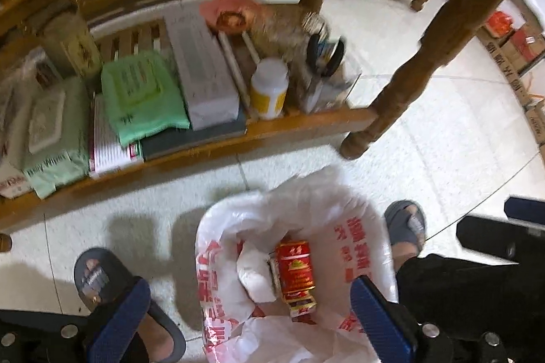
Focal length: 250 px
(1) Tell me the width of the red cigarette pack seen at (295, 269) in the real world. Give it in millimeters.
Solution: Around 63mm
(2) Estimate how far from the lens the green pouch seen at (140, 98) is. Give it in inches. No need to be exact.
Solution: Around 11in
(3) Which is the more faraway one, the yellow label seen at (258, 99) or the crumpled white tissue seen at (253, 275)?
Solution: The crumpled white tissue
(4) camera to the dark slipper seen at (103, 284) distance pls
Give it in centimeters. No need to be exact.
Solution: Around 38cm
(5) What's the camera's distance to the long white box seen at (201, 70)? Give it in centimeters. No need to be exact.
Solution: Around 30cm
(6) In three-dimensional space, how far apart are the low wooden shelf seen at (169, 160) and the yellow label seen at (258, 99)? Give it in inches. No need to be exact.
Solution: Around 6in
